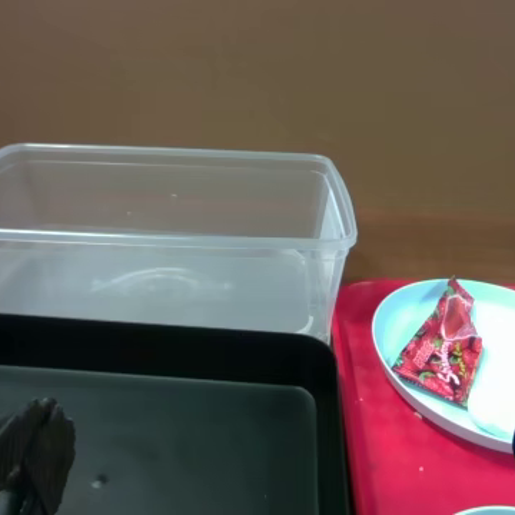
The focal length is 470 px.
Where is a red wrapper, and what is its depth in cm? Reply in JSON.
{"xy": [438, 359], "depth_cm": 34.7}
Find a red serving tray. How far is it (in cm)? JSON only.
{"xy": [422, 472], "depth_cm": 27.5}
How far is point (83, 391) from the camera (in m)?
0.310
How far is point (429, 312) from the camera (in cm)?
39.5
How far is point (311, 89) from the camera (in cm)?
55.2
